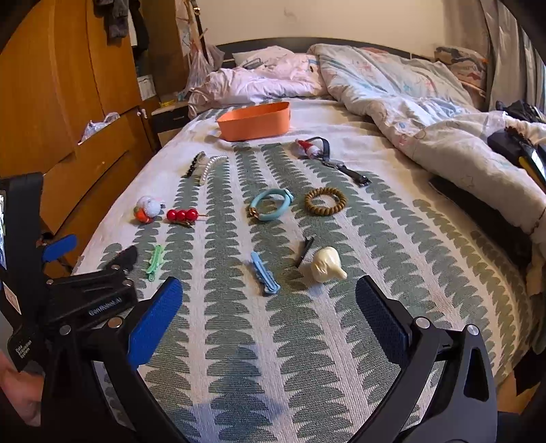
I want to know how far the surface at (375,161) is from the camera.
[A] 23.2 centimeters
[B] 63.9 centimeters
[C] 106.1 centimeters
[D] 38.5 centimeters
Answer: [D] 38.5 centimeters
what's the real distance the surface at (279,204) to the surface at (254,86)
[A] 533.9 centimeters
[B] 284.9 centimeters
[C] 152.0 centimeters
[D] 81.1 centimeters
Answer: [D] 81.1 centimeters
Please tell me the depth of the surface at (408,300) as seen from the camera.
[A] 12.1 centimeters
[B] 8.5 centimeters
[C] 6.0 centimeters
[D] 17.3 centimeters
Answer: [D] 17.3 centimeters
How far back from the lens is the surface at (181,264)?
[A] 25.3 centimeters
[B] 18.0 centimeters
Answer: [A] 25.3 centimeters
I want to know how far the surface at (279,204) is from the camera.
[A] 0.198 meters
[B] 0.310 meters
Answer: [B] 0.310 meters
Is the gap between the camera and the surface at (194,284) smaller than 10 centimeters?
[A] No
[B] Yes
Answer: [A] No
